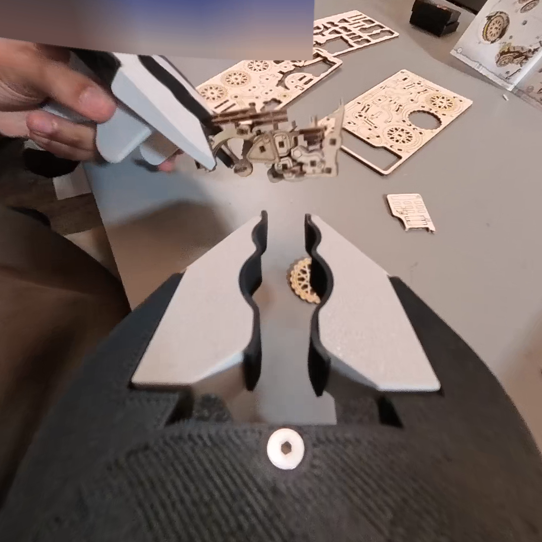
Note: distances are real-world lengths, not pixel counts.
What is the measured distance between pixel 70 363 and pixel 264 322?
0.352 ft

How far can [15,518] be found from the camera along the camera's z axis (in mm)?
52

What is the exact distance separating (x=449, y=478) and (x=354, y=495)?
1.5 centimetres

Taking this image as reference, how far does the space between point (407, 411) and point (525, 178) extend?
29.3cm

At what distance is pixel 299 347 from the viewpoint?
18.3 centimetres

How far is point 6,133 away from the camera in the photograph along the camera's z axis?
0.21 m

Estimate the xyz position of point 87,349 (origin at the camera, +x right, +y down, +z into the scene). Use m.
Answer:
(-0.104, 0.044, 0.185)

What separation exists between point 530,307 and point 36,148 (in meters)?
0.36

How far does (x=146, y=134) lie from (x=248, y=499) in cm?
17.9

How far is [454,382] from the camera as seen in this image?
0.07m

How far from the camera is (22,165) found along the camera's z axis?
4.151 ft

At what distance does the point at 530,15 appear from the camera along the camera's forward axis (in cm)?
26.9

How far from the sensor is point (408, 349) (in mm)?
71

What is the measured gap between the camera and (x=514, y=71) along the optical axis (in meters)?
0.29

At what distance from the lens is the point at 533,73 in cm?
28.8

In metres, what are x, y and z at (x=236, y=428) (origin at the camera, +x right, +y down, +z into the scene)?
(-0.006, 0.027, 0.056)

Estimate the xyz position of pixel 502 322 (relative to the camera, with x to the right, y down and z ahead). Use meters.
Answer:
(0.149, 0.032, 0.187)
